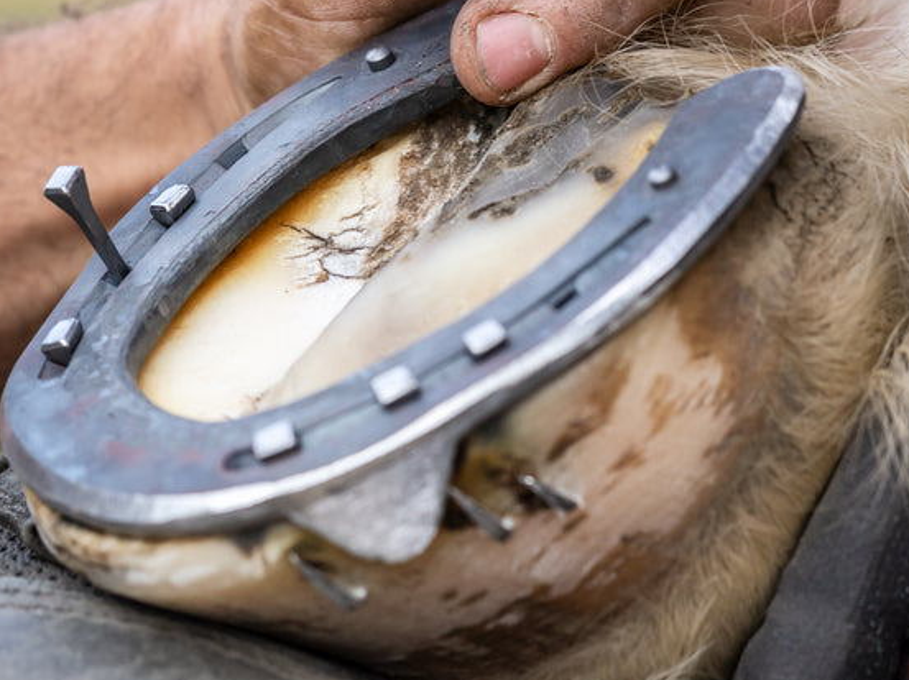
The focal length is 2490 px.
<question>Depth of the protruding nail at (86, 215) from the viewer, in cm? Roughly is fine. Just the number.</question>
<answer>39</answer>
